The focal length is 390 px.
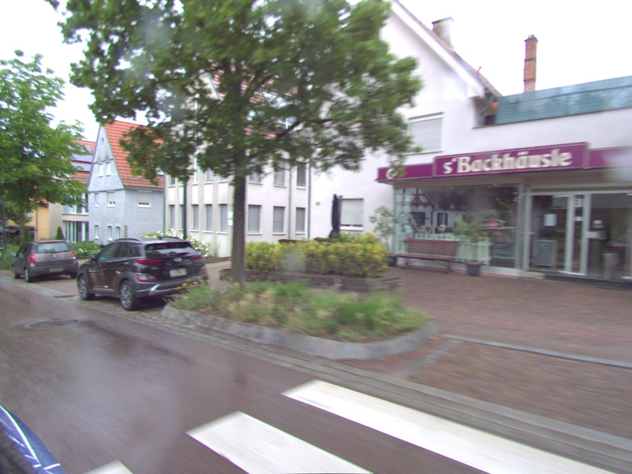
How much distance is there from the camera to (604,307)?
6.86 metres

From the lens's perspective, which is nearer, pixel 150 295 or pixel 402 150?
pixel 402 150

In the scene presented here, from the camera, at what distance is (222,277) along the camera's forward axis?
13646mm

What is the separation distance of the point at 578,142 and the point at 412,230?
525cm

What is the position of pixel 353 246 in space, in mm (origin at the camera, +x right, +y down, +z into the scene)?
(991, 248, 10172)

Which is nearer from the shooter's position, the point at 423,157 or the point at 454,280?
the point at 454,280

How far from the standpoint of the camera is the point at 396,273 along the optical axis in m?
11.4

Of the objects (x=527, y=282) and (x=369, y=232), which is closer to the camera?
(x=527, y=282)

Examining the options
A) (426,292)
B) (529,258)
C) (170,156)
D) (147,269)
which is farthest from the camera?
(529,258)

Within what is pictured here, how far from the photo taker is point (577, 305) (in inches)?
275

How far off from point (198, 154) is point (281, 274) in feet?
14.6

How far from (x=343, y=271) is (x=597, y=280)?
20.6 ft

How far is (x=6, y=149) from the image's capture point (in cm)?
1876

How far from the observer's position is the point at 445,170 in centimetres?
1143

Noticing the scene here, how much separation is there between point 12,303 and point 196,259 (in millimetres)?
5087

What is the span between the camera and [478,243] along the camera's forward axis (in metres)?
11.4

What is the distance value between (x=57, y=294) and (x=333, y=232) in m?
9.01

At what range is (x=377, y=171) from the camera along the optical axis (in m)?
13.1

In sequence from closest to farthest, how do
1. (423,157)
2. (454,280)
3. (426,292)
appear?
(426,292) → (454,280) → (423,157)

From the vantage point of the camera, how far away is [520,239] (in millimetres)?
10556

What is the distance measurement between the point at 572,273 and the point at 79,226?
145 ft

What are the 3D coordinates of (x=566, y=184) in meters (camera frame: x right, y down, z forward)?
(6.74, -1.38, 10.32)

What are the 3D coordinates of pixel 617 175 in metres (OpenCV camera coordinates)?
(7.56, -1.49, 9.54)
